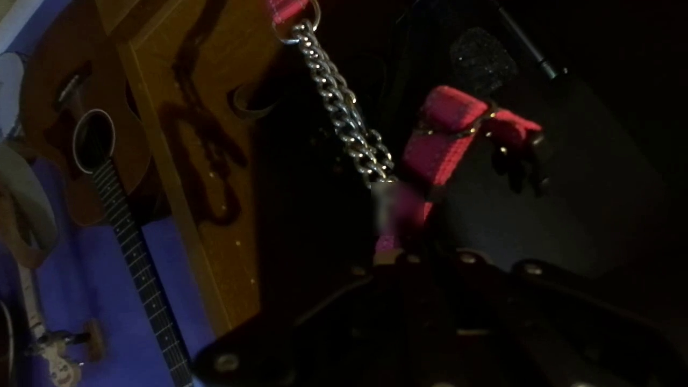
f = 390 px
Operator: which one closer to camera, pixel [87, 337] or pixel [397, 78]?
Robot: Pixel [397, 78].
Operator: What's the as-the-crow-flies distance from pixel [397, 78] to pixel [488, 211]? I need it in centimeters. No need to be exact.
Robot: Approx. 23 cm.
Operator: Pixel [221, 186] is less than 50 cm from camera, true? True or false?
Robot: True.
Operator: Next: pixel [488, 211] or pixel [163, 74], which is closer to the camera?
Robot: Pixel [163, 74].
